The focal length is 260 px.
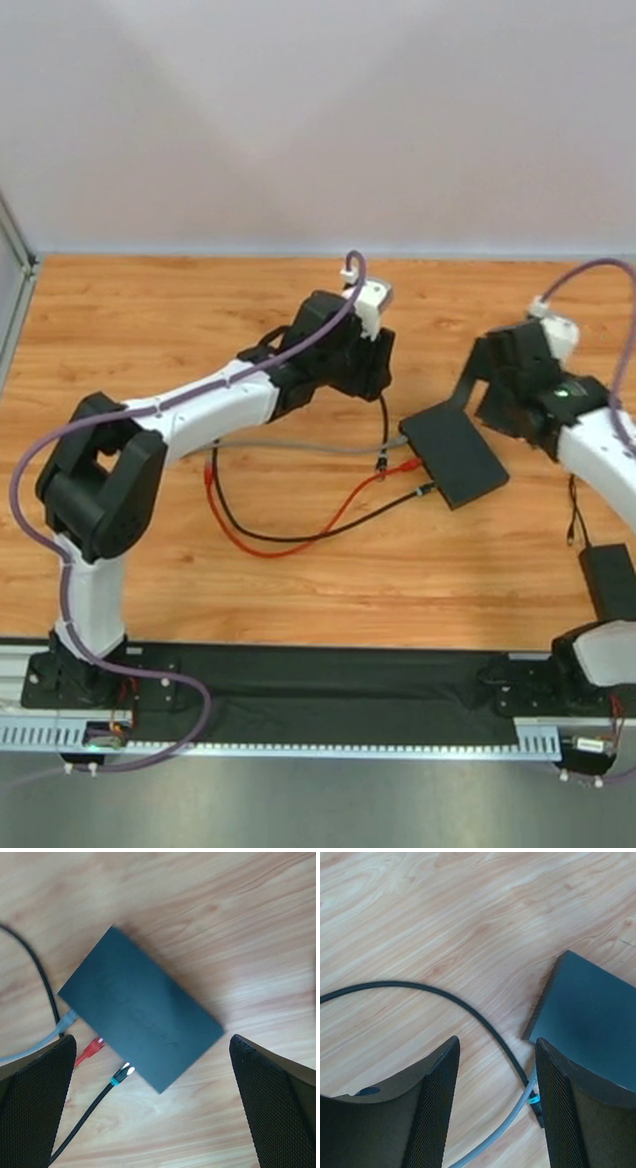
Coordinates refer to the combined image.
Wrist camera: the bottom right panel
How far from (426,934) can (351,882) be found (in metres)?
0.085

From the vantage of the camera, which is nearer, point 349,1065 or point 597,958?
point 349,1065

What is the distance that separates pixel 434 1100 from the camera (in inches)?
3.71

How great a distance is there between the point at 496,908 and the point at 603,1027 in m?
0.165

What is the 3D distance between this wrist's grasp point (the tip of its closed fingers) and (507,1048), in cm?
10.6

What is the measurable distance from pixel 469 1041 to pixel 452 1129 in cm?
8.4

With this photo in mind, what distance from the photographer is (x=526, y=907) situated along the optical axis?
0.902 feet

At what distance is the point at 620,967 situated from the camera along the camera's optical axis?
28.0 cm

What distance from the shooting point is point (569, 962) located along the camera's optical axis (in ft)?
0.815

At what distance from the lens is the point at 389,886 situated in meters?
0.260

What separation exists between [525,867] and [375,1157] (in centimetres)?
30.2

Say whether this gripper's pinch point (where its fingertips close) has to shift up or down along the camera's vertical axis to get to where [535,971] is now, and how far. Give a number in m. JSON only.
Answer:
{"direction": "up", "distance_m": 0.062}

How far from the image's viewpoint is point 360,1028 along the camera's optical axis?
0.246m

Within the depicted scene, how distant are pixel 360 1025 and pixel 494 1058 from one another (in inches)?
5.10

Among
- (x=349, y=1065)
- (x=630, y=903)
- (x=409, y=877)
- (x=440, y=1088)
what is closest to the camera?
(x=440, y=1088)

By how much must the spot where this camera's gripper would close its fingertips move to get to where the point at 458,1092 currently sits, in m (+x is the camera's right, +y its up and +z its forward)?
(-0.029, -0.057, 0.101)

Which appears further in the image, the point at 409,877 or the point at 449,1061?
the point at 409,877

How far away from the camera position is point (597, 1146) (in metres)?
0.058

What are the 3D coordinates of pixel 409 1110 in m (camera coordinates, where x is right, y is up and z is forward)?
(-0.018, -0.026, 0.069)

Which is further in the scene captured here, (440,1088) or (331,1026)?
(331,1026)

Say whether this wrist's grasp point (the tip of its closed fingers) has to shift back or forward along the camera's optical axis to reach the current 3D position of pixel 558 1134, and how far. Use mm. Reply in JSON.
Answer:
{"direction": "back", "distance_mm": 56}

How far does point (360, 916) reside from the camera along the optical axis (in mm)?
255

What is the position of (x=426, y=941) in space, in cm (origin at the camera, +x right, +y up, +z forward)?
(-5.1, 6.7, 26.0)

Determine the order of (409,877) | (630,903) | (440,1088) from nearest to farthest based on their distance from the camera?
(440,1088)
(409,877)
(630,903)

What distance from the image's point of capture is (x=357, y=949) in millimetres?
252

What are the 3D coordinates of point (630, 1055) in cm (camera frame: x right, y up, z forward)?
(15.4, -4.6, 24.6)

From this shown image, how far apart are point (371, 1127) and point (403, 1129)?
0.015 m
